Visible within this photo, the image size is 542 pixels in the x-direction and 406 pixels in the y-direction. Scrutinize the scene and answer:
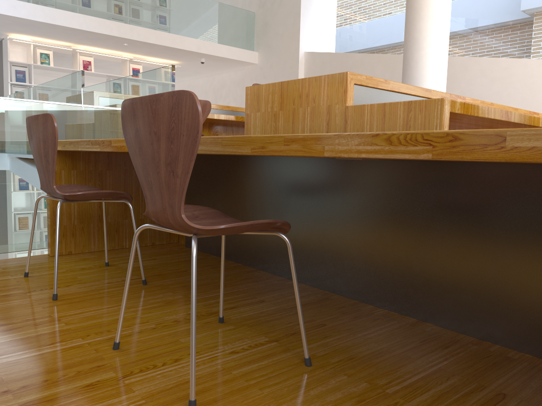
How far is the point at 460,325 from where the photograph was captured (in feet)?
5.01

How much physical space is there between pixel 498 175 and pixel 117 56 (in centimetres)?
815

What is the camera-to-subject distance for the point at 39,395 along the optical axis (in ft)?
3.50

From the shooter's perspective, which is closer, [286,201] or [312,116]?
[286,201]

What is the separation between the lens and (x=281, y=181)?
84.7 inches

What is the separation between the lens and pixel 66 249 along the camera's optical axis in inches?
99.0

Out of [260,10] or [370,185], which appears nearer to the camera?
[370,185]

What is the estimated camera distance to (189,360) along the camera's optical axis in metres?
1.27

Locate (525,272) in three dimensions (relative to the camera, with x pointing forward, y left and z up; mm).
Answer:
(1368, -743, -203)

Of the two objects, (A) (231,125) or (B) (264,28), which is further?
(B) (264,28)

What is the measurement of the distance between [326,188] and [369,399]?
39.3 inches

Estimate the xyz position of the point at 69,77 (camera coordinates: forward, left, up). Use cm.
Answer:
(437, 188, 117)

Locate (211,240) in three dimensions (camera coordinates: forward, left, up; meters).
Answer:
(2.61, 0.33, -0.21)

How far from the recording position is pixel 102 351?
1312 mm

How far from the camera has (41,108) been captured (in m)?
2.42

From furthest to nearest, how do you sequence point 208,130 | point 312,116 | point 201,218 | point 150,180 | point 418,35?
point 208,130 → point 418,35 → point 312,116 → point 201,218 → point 150,180

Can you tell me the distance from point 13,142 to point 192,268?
1762 mm

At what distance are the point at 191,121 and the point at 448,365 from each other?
0.94 metres

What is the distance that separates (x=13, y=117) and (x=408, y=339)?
2.09m

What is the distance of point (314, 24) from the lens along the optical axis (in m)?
8.35

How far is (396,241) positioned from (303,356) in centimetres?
60

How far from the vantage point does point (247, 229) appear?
112 centimetres

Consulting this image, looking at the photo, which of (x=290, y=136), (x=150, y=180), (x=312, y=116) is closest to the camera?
(x=290, y=136)
